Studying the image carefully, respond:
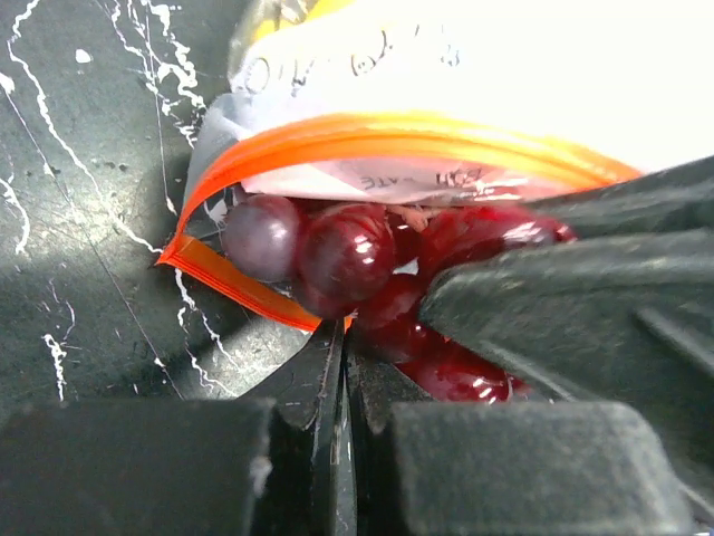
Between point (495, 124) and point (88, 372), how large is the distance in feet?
0.527

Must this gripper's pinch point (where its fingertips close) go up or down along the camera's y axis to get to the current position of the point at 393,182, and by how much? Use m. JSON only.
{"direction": "up", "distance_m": 0.037}

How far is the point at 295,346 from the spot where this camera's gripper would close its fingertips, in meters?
0.063

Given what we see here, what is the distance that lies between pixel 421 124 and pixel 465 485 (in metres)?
0.066

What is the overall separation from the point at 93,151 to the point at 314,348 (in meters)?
0.119

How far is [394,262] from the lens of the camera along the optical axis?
92 millimetres

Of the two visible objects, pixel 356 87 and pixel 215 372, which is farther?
pixel 215 372

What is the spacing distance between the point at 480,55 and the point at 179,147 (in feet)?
0.437

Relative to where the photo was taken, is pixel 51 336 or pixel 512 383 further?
pixel 51 336

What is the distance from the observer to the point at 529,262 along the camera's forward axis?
0.231ft

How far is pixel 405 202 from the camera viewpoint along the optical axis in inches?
3.71

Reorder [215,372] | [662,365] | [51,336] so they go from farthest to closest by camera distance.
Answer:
[215,372] > [51,336] > [662,365]

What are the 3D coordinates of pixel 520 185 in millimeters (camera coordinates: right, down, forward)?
(35, -18, 90)

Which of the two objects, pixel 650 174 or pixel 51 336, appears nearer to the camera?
pixel 650 174

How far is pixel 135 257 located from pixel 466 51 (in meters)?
0.140

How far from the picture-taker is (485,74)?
3.30 inches

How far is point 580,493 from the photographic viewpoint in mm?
29

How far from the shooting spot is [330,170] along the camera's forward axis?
9.2cm

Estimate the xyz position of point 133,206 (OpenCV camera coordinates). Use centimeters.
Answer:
(-8.4, -2.5, 16.9)

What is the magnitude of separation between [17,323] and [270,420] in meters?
0.157

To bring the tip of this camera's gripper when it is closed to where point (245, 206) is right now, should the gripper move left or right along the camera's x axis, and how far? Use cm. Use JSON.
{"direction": "left", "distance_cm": 2.1}

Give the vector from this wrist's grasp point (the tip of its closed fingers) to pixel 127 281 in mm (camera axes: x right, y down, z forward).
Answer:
(-83, -15, 18)

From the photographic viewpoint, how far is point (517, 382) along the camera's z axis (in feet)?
0.298

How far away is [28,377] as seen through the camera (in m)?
0.151

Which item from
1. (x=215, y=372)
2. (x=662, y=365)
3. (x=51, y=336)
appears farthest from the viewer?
(x=215, y=372)

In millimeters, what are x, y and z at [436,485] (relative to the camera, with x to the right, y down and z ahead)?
(6, 15, 30)

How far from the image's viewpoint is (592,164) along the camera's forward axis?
0.294ft
